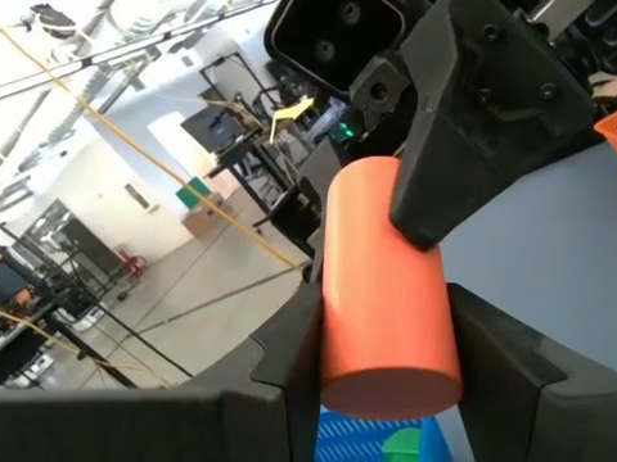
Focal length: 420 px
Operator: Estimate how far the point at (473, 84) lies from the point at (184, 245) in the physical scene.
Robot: The distance from the point at (184, 245) to the point at (473, 84) is 5.706m.
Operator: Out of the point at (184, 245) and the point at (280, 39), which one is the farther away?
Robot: Comparing the point at (280, 39) and the point at (184, 245), the more distant object is the point at (184, 245).
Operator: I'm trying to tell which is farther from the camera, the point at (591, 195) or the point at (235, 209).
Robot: Of the point at (591, 195) and the point at (235, 209), the more remote from the camera is the point at (235, 209).
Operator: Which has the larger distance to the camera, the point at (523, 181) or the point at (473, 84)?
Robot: Of the point at (523, 181) and the point at (473, 84), the one farther from the camera is the point at (523, 181).
